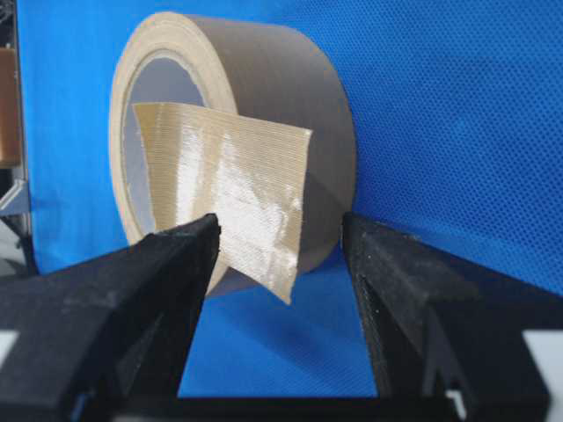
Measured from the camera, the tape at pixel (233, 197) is 0.153m away.
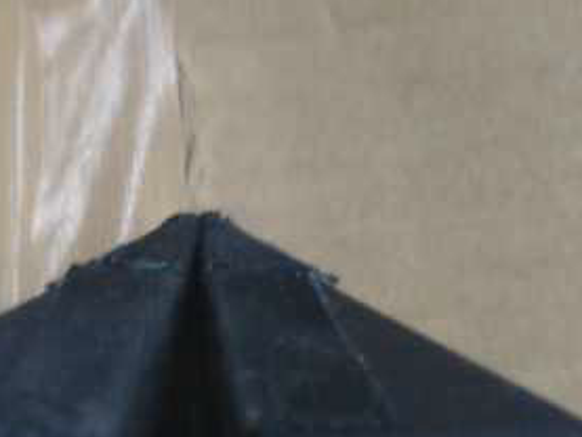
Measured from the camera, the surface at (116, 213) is 0.165m away.
